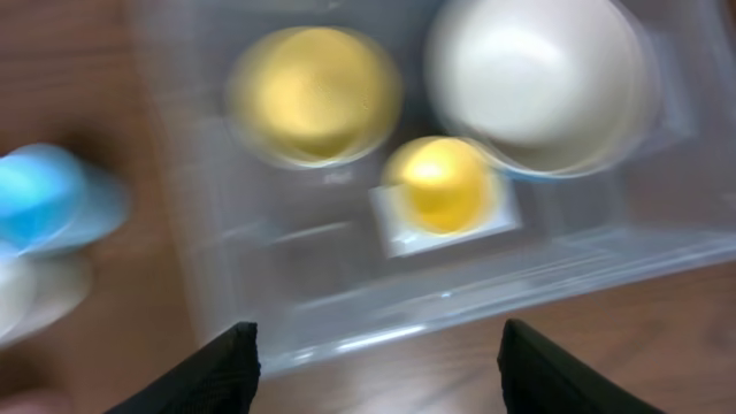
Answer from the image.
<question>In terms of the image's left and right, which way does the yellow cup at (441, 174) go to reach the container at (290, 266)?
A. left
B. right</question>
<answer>A</answer>
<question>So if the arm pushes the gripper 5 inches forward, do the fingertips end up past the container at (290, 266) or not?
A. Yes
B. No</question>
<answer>B</answer>
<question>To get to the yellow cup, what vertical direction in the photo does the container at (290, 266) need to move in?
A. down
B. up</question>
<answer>B</answer>
